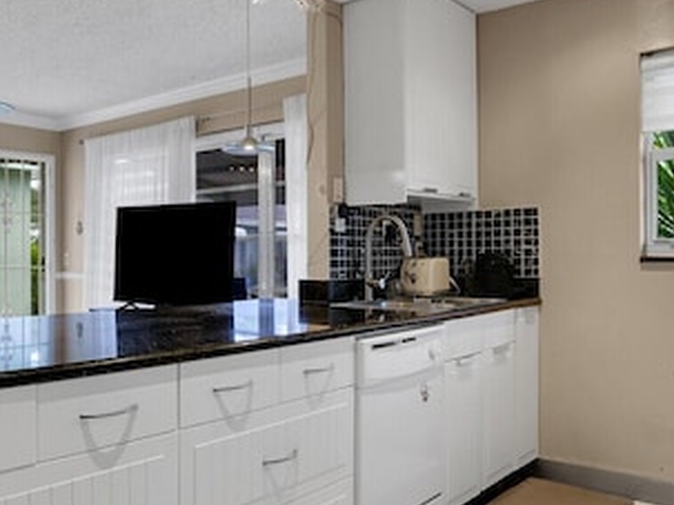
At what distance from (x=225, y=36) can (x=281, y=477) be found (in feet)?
9.74

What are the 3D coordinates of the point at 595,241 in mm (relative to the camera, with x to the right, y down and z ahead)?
(1186, -54, 3466)

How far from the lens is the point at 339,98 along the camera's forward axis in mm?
3342

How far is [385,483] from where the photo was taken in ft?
7.62

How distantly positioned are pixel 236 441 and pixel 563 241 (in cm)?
233

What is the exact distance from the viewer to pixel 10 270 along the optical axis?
5887mm

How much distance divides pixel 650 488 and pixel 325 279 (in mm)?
1701

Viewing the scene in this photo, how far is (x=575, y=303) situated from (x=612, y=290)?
7.1 inches

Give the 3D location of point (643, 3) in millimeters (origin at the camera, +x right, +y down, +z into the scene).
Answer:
(1351, -1131, 3343)

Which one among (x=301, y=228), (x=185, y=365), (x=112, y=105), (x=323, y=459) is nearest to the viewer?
(x=185, y=365)

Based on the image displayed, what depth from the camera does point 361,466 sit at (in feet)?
7.20

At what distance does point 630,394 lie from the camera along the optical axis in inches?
133

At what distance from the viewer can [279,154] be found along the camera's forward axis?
4952 mm

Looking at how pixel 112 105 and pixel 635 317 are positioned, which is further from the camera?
pixel 112 105

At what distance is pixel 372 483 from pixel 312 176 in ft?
5.18

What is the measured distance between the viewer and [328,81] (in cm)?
328

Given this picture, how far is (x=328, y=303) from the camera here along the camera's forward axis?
3104mm

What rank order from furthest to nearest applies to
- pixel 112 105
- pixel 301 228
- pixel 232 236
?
pixel 112 105 > pixel 301 228 > pixel 232 236

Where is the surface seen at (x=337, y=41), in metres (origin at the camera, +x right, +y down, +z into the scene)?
(-0.02, -1.04, 3.34)

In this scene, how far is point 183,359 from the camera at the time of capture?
1550mm

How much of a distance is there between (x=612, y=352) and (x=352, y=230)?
4.34 feet

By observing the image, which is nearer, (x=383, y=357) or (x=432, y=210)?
(x=383, y=357)

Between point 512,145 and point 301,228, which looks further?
point 301,228
